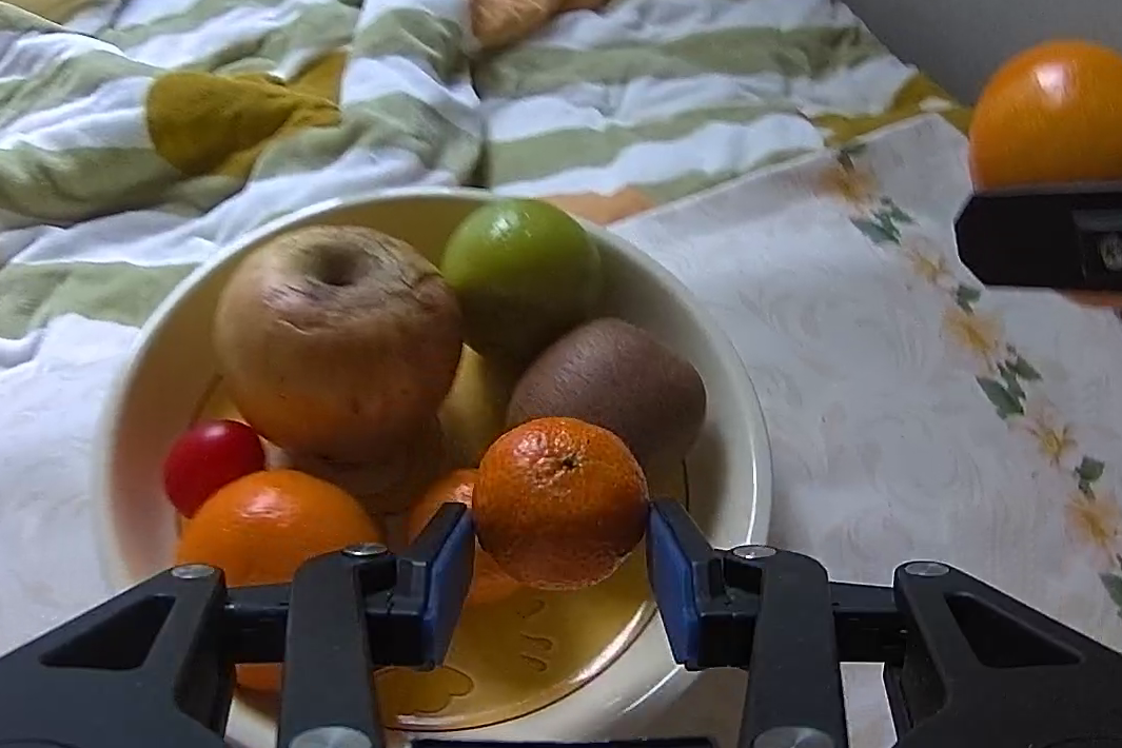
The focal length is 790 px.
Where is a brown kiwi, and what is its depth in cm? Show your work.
Position in the image: (612, 374)
Endpoints: (531, 363), (704, 415)
Size in the image = sqrt((704 - 531)^2 + (415 - 363)^2) = 181 px
Real size ≈ 5.2 cm
Depth = focal length * real size / size in the image = 790 * 5.2 / 181 = 22.7 cm
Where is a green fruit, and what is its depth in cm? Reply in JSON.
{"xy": [524, 270], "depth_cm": 23.5}
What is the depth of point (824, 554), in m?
0.24
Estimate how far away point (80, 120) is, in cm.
53.4
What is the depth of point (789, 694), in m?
0.07
